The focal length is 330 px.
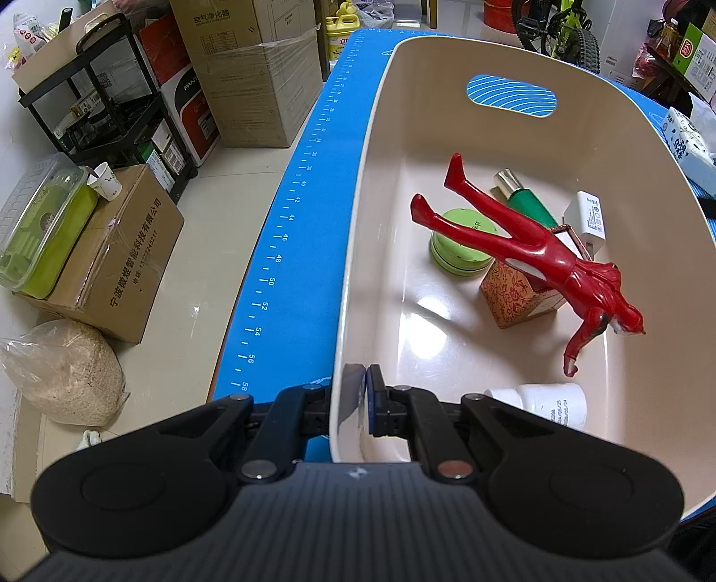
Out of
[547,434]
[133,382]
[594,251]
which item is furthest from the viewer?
[133,382]

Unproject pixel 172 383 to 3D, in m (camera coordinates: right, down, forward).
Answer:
(-0.432, 0.208, 0.651)

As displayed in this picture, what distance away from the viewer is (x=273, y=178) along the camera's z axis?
89.4cm

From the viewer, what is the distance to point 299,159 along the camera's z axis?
0.295m

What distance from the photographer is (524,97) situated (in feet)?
1.123

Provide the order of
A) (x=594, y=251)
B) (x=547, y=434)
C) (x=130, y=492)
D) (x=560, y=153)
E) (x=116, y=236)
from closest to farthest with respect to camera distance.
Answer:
(x=130, y=492) → (x=547, y=434) → (x=594, y=251) → (x=560, y=153) → (x=116, y=236)

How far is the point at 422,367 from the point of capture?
20.4cm

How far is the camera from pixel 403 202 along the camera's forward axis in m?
0.257

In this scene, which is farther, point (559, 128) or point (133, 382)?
point (133, 382)

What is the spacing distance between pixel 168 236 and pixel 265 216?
10.79 inches

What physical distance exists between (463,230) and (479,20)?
2342mm

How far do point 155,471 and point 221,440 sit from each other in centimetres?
1.8

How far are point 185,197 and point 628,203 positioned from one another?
105.0cm

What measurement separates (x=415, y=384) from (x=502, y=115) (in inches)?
9.11

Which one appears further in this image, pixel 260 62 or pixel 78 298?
pixel 260 62

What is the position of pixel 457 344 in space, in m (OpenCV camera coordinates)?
(0.063, 0.034, 0.209)

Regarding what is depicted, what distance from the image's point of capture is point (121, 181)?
24.73 inches

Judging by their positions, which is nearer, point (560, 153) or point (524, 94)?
point (560, 153)

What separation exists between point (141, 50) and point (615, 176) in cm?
97.0

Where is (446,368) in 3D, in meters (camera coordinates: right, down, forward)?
(0.054, 0.048, 0.203)

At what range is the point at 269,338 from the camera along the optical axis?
21.8cm

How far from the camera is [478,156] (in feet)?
0.901

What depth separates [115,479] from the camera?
0.045m
